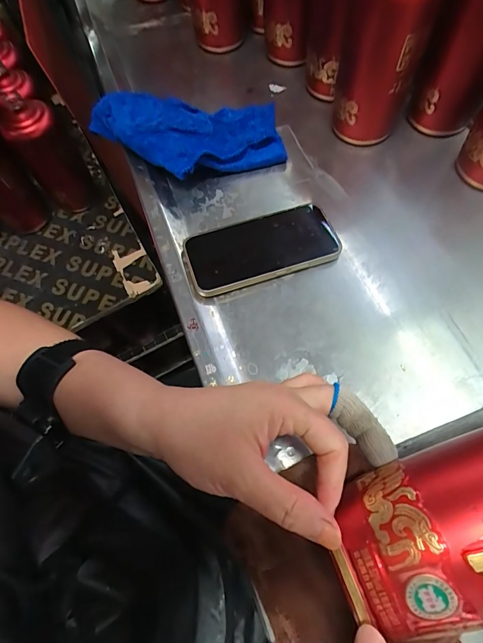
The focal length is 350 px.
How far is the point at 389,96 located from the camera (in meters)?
0.386

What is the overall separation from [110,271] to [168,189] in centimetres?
21.1

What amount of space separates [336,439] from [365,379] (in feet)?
0.423

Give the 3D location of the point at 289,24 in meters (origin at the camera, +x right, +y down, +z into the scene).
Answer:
(0.066, -0.402, 0.479)

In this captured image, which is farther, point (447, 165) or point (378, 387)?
point (447, 165)

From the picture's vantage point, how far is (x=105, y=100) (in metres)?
0.427

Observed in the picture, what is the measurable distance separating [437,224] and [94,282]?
485 mm

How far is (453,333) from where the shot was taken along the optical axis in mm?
336

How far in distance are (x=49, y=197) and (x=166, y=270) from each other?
36.4 cm

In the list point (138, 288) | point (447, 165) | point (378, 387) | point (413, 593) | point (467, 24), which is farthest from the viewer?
point (138, 288)

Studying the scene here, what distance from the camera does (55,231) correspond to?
60.6cm

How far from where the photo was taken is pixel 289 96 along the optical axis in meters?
0.497

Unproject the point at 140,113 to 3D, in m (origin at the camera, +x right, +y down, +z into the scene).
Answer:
(-0.117, -0.240, 0.409)

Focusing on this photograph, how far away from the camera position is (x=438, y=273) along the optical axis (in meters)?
0.370

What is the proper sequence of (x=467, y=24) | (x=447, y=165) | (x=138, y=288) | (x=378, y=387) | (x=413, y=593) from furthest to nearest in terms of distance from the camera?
(x=138, y=288)
(x=447, y=165)
(x=467, y=24)
(x=378, y=387)
(x=413, y=593)

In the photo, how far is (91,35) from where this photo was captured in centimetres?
51.4

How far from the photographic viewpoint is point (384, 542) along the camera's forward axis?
0.181 meters

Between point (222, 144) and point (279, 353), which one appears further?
point (222, 144)

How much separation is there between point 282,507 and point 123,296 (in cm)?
44.6

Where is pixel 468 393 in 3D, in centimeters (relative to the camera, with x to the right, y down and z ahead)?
(19.8, 6.2, 30.8)

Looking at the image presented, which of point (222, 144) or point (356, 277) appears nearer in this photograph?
point (356, 277)

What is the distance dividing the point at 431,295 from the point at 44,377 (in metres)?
0.353

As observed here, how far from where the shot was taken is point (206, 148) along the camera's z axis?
390 millimetres
